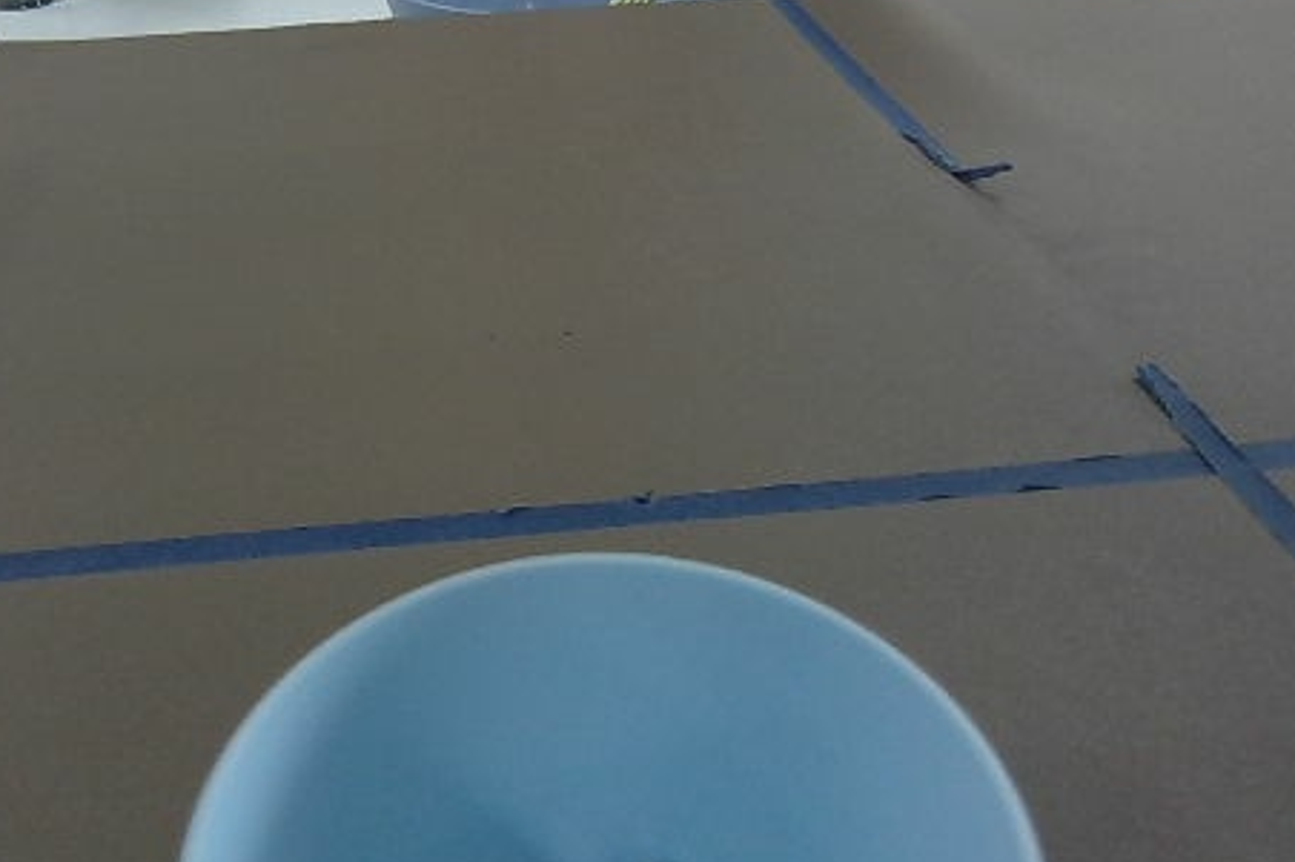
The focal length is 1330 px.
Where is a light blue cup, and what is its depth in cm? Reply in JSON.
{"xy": [548, 725], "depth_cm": 17.5}
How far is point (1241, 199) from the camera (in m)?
0.43
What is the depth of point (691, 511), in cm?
30.2
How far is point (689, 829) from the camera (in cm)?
17.8
